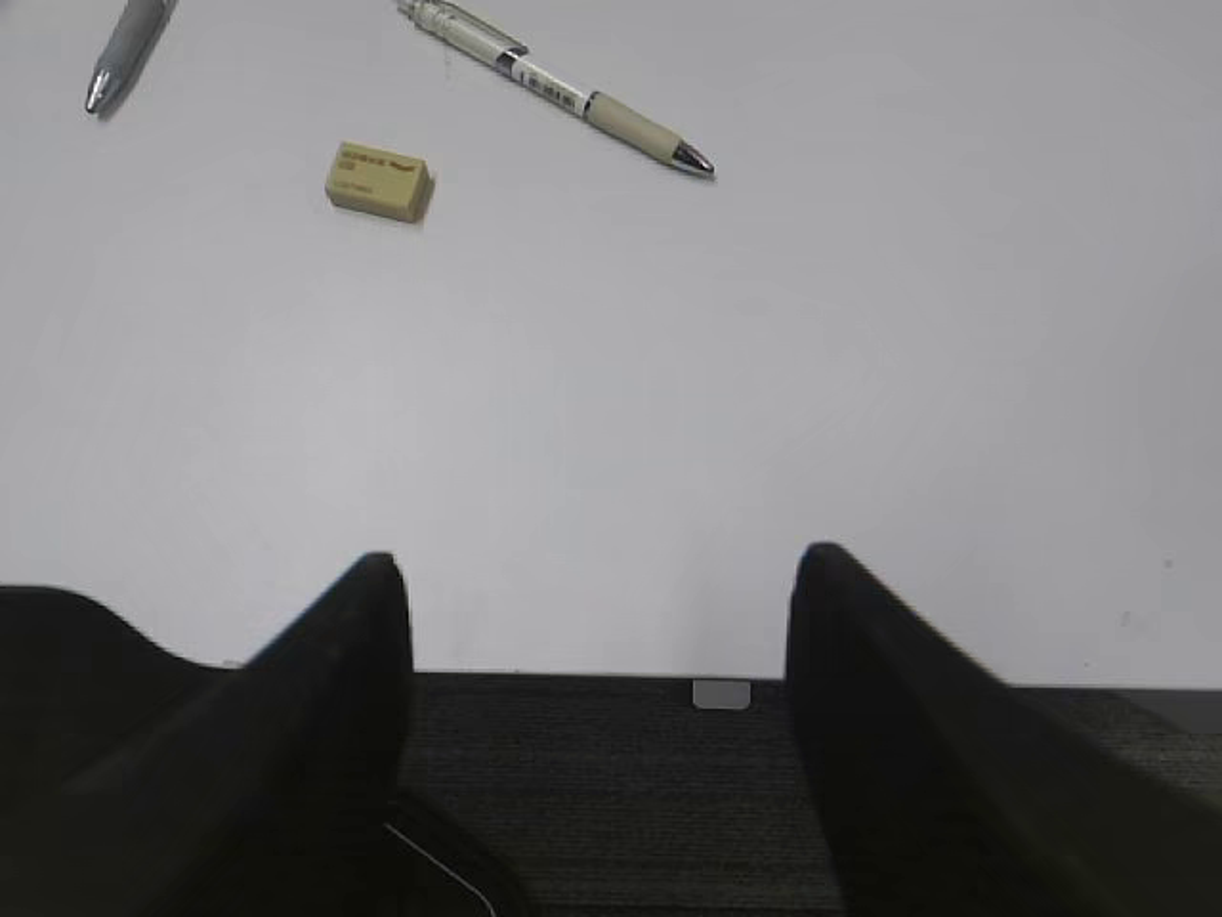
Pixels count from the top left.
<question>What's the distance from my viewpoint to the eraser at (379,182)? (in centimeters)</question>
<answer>The depth is 34.1 centimeters.</answer>
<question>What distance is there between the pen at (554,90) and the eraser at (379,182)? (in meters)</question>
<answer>I'd say 0.077 meters.</answer>
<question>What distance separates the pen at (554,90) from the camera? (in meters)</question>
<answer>Depth: 0.360 meters.</answer>
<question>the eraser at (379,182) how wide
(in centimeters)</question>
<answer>Around 2.3 centimeters, I'd say.</answer>
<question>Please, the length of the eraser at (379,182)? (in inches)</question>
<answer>Somewhere around 1.4 inches.</answer>
